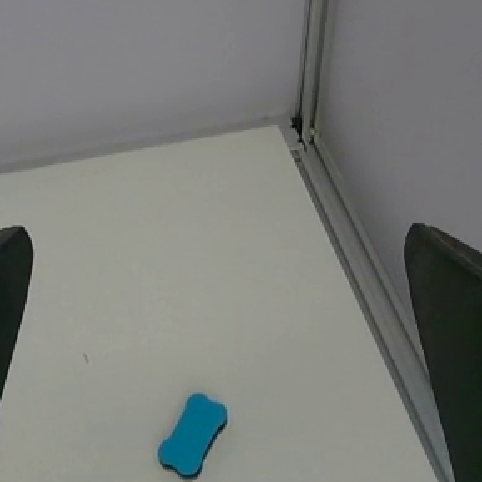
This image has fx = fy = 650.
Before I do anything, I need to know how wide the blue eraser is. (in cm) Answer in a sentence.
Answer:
The span of the blue eraser from edge to edge is 3.6 cm.
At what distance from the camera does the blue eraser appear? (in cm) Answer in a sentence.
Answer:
The depth of the blue eraser is 57.8 cm.
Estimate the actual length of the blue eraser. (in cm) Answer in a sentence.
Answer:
The longest side of the blue eraser is approximately 7.0 cm.
